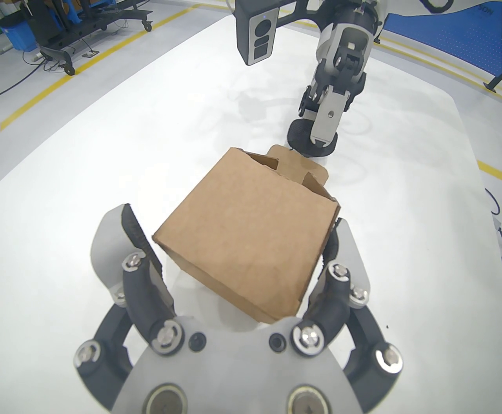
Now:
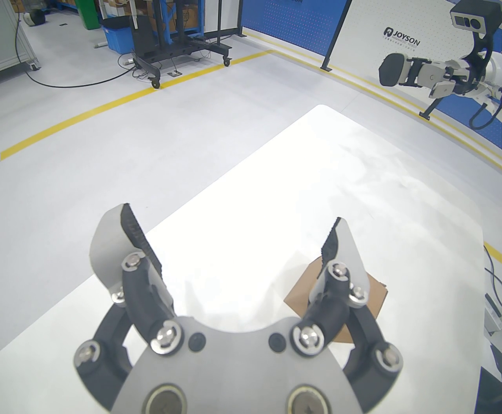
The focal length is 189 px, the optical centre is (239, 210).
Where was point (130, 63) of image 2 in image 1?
[40, 57]
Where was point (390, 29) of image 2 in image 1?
out of view
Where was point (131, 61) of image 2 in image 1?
[39, 55]
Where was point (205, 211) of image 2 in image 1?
[39, 173]
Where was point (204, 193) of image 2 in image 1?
[41, 149]
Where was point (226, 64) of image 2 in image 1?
[147, 29]
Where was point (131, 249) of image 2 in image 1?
on the gripper
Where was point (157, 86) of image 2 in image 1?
[72, 72]
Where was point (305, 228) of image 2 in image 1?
[206, 158]
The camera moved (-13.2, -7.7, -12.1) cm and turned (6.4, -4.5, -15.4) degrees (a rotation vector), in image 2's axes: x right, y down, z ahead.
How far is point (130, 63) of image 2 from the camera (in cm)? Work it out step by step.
Same point in image 1: (40, 57)
Lens distortion: too large to triangulate
Estimated depth: about 191.4 cm
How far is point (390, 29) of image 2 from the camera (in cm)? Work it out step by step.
Same point in image 1: out of view, so can't triangulate
Estimated depth: about 186.3 cm
